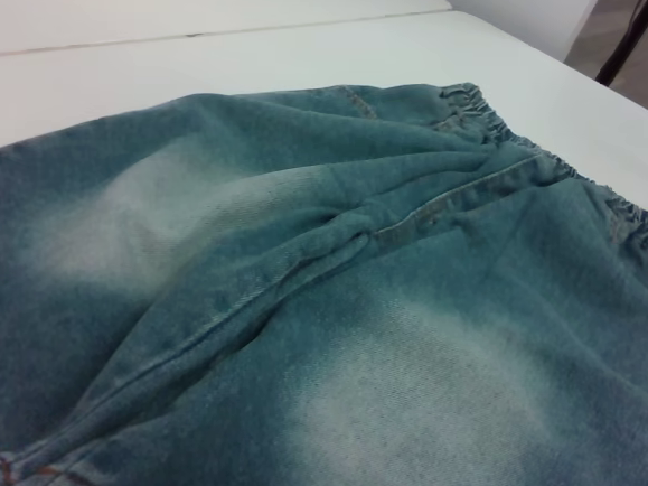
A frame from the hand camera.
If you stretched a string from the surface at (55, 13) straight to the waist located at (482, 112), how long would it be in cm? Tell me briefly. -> The 3D distance between the surface at (55, 13) and the waist located at (482, 112) comes to 33.6cm.
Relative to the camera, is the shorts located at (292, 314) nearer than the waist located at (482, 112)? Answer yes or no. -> Yes.
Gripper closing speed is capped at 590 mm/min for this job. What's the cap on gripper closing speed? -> The gripper closing speed is capped at 590 mm/min.
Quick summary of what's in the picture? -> A blue denim garment with a gathered elastic waistband lies rumpled on a white surface.
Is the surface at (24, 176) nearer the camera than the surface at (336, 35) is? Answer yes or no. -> Yes.
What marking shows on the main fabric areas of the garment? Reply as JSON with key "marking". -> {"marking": "pale faded patches"}
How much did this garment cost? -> Can't tell from the photo.
